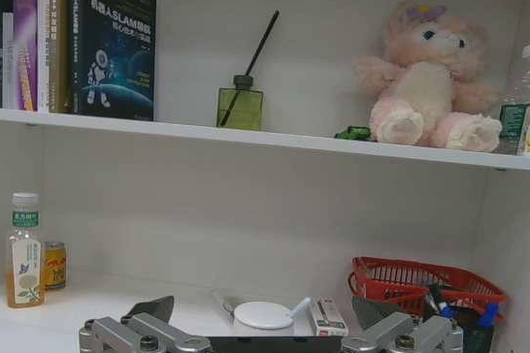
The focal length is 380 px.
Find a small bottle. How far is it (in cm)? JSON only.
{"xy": [246, 115], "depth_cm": 74.2}
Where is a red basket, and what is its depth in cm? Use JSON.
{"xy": [385, 285], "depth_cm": 62.2}
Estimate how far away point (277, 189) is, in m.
0.795
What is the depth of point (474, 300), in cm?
62.2
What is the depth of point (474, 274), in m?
0.733
